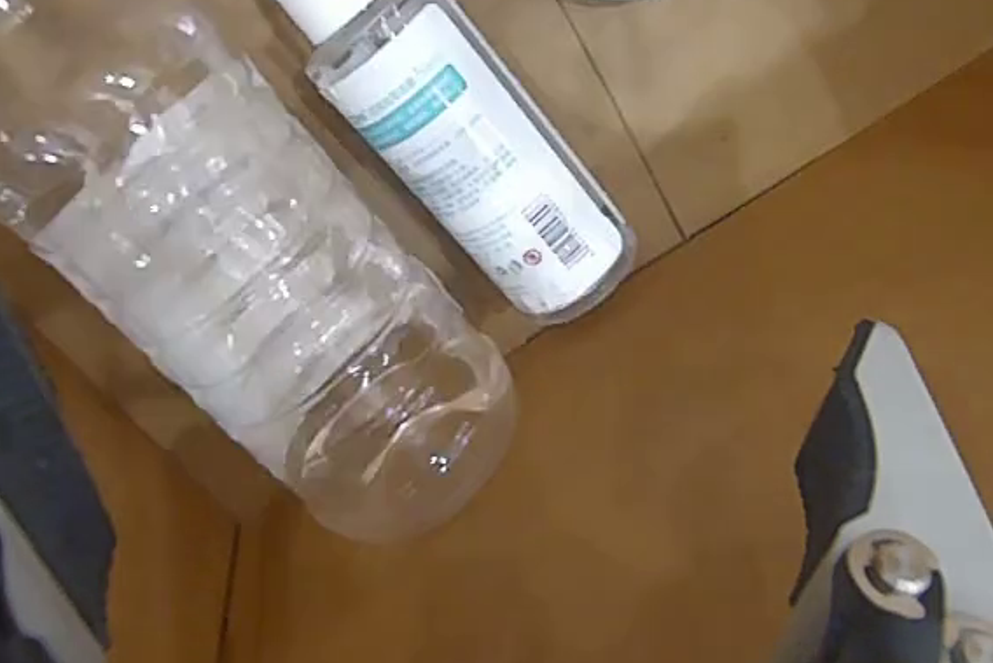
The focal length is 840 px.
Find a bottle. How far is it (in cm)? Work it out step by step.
Position in the image: (221, 233)
Edges: (74, 285), (293, 111)
Size in the image = sqrt((293 - 74)**2 + (285 - 111)**2) = 280 px
Actual size ~ 6.7 cm
Depth = focal length * actual size / size in the image = 840 * 6.7 / 280 = 20.1 cm
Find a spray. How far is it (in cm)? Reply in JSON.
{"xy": [439, 118], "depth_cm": 20.1}
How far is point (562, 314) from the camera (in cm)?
24.3
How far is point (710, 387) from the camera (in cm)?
21.0
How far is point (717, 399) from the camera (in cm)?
20.6
